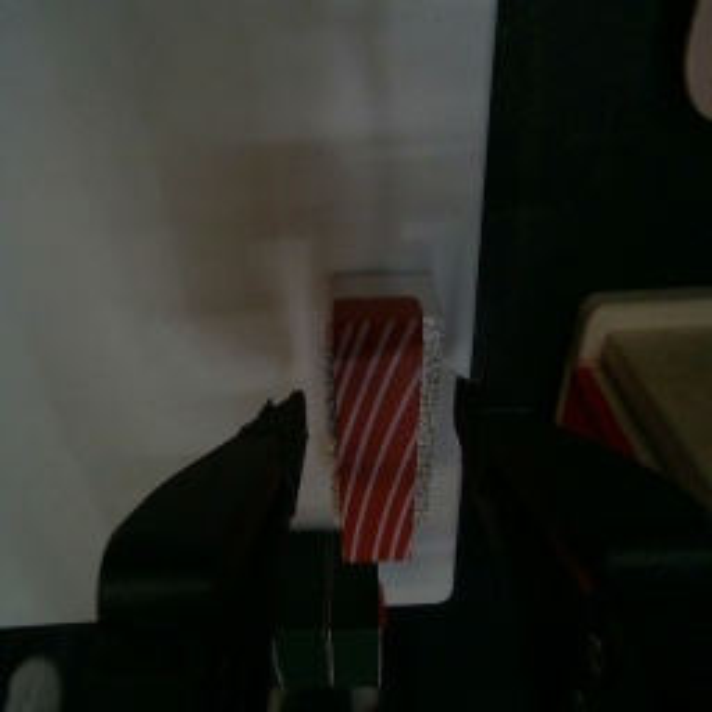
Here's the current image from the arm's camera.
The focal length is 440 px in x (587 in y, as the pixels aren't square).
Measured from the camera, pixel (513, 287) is 17.3 centimetres away.
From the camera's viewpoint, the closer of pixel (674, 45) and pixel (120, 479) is pixel (674, 45).
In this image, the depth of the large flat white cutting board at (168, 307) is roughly 15.5 centimetres.
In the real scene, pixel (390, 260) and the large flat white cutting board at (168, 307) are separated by 8.0 centimetres, point to point.
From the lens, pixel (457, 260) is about 15.1 centimetres away.
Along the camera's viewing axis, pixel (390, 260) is 15.0 centimetres out.
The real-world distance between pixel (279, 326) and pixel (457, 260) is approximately 6.6 centimetres.
